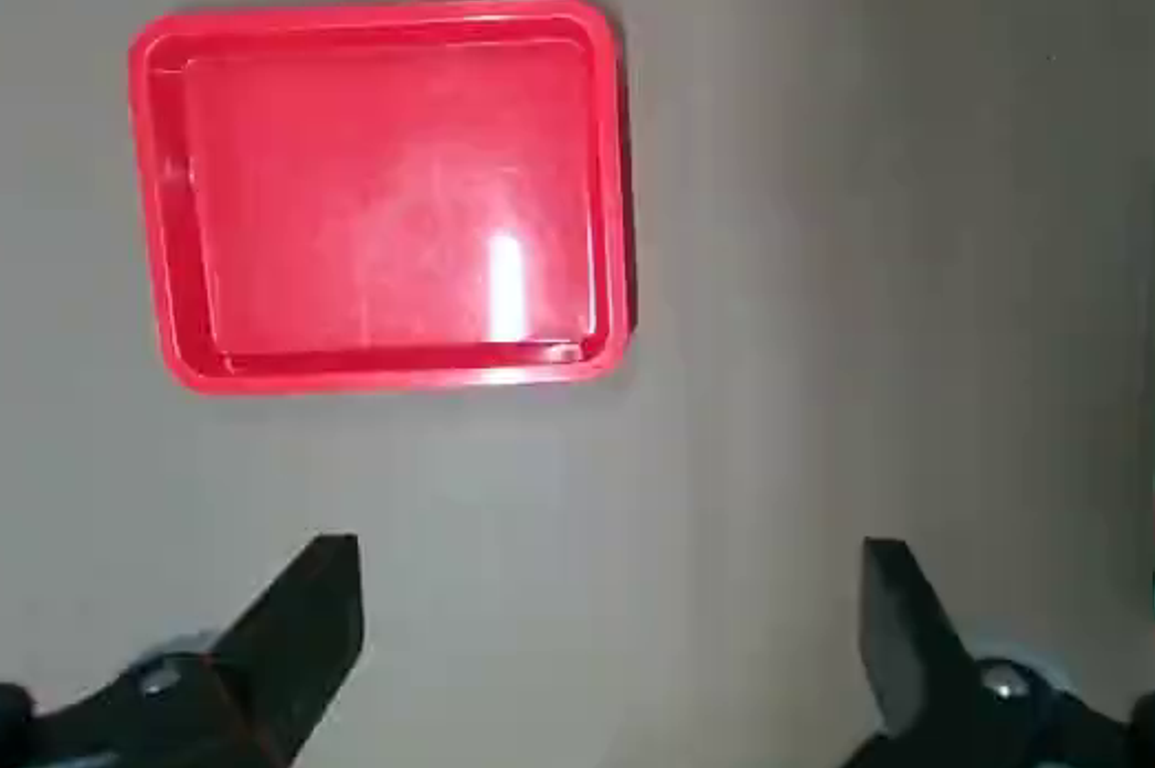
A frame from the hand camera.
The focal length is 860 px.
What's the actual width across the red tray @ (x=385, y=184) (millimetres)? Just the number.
327
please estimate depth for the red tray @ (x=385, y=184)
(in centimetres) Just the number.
61.1
